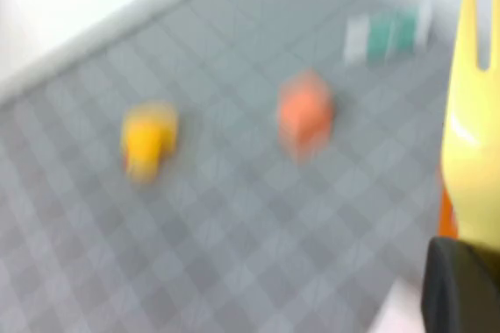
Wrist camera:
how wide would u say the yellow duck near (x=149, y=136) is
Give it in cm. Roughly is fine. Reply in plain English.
The real width of the yellow duck near (x=149, y=136) is roughly 5 centimeters.
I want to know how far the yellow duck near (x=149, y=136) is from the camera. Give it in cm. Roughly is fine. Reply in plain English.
The camera is separated from the yellow duck near (x=149, y=136) by 50 centimeters.
